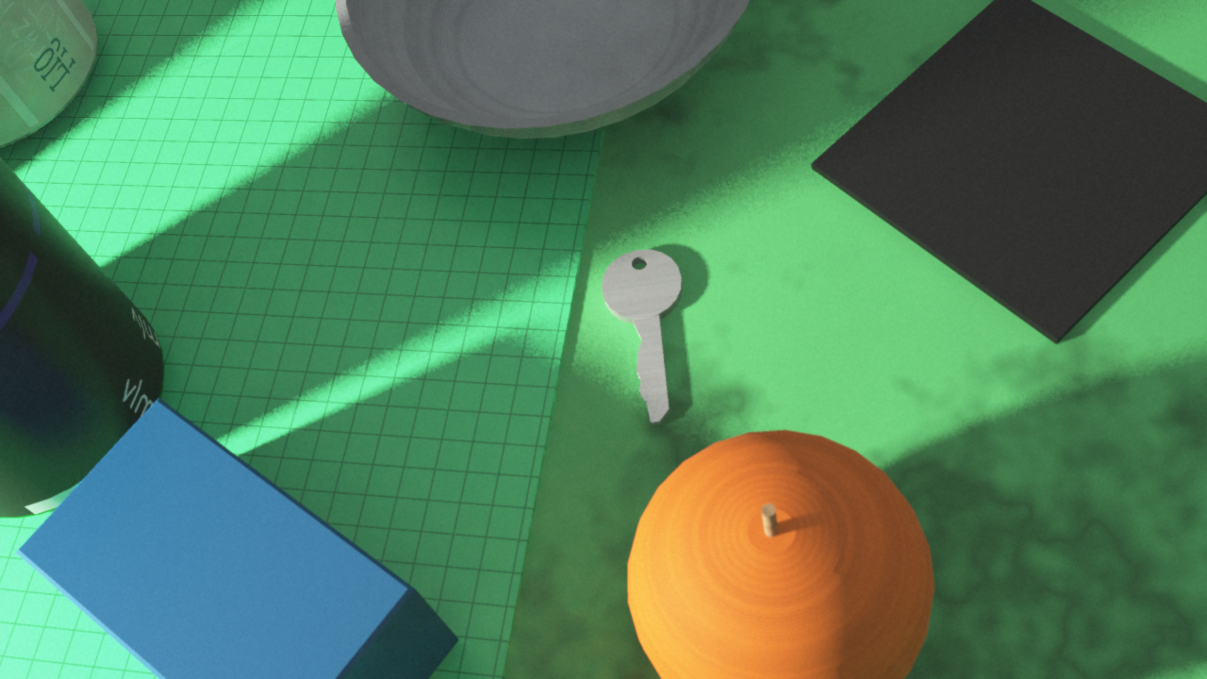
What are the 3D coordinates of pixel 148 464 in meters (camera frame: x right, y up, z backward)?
(-0.100, -0.027, -0.296)

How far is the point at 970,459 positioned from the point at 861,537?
0.070 meters

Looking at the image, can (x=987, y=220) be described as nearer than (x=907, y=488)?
No

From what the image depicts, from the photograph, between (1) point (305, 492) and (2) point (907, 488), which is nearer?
(2) point (907, 488)

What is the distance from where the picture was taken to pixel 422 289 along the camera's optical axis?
1.154 ft

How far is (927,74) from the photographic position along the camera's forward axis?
0.358m

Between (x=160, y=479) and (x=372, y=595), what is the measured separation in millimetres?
58

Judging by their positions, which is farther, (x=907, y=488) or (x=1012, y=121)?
(x=1012, y=121)

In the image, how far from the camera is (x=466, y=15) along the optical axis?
0.391 metres

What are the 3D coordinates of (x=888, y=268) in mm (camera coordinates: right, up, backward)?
(71, 18, -334)

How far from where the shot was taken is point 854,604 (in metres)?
0.243

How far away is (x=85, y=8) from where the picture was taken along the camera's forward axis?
0.409 meters

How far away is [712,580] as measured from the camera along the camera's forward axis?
0.246m

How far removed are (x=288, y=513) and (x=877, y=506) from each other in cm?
12.2

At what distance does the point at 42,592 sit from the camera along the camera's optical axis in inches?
12.84

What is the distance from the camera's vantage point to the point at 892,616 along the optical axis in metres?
0.246

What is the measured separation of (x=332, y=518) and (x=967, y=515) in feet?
0.487
